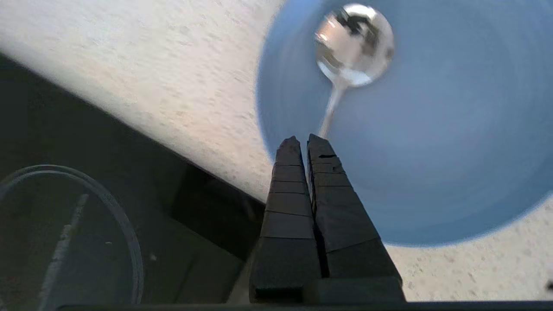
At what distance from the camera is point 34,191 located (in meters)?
0.261

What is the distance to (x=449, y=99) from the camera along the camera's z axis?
0.183m

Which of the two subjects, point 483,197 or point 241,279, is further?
point 241,279

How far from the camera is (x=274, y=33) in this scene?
182mm

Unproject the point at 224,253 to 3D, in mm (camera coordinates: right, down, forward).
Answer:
(-41, 78, 230)

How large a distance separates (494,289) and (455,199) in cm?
7.2

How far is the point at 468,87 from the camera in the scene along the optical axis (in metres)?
0.180

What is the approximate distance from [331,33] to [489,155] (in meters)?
0.129

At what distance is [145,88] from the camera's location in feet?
0.762

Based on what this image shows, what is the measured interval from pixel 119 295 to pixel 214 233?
11.8 cm

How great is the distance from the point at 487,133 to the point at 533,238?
7.5 cm

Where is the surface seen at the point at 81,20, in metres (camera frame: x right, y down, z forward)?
(-0.165, -0.118, 0.238)

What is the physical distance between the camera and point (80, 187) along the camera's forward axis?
25.0 cm

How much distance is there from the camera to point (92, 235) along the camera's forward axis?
0.254 m

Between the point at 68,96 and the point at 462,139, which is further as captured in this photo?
the point at 68,96

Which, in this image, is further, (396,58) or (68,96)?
(68,96)

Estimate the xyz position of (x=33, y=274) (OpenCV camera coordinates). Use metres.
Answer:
(-0.237, 0.114, 0.273)

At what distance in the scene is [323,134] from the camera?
203 millimetres

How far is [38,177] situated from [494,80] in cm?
37.6

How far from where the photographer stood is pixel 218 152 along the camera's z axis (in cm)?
22.5

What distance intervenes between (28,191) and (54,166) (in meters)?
0.041
